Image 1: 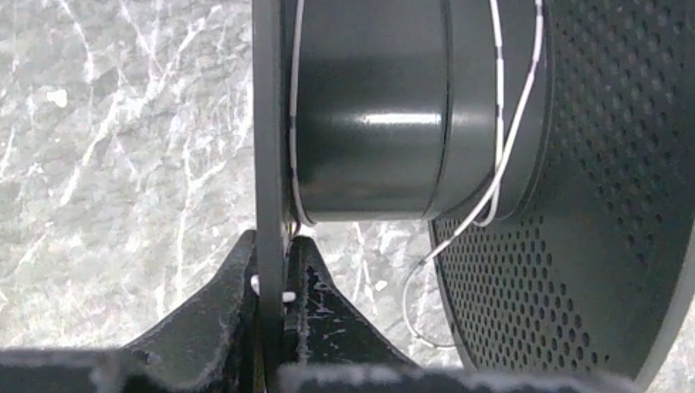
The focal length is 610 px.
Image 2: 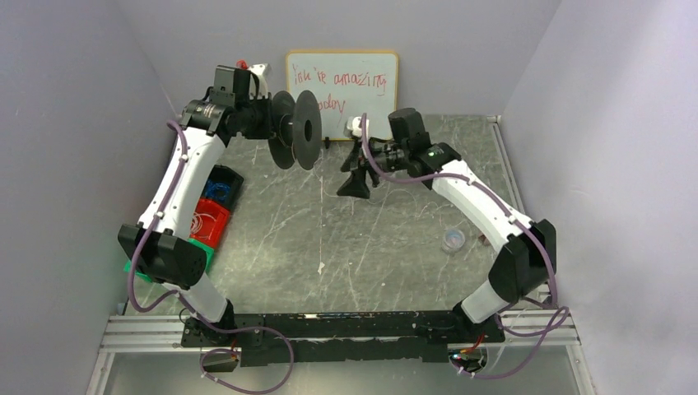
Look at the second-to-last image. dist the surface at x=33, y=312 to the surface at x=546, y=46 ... 0.374 m
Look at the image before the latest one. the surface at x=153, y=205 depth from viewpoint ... 0.409 m
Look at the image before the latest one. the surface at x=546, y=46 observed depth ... 0.139 m
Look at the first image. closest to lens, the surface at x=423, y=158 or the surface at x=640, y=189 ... The surface at x=640, y=189
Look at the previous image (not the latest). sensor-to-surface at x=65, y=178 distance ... 0.391 m
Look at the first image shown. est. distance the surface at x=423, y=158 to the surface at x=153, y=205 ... 0.302 m
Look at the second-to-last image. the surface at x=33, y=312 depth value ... 0.393 m
